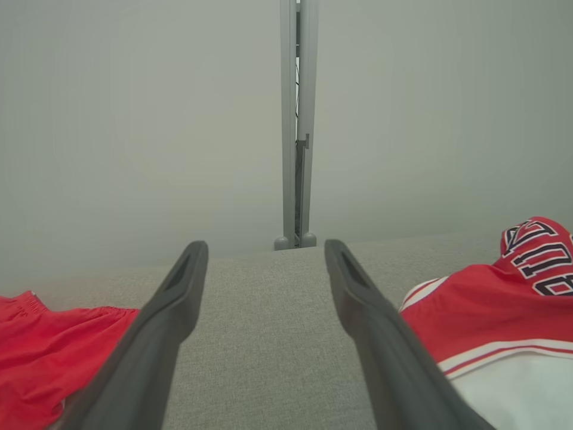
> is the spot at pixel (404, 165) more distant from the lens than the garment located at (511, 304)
yes
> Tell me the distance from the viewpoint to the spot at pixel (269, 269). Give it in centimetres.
44.1 cm
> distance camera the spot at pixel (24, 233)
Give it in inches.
27.0 in
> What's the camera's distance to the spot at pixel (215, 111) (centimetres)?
64.1 cm
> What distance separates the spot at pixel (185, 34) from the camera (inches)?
22.6 in
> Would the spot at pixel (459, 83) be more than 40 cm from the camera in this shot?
yes
